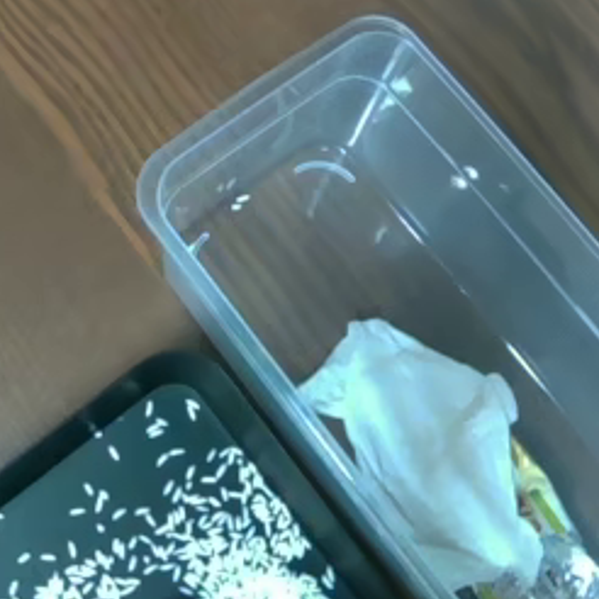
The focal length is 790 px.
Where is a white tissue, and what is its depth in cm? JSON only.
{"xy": [424, 410], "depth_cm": 35.8}
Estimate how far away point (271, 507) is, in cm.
35.5
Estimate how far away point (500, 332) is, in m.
0.393
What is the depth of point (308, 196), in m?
0.402
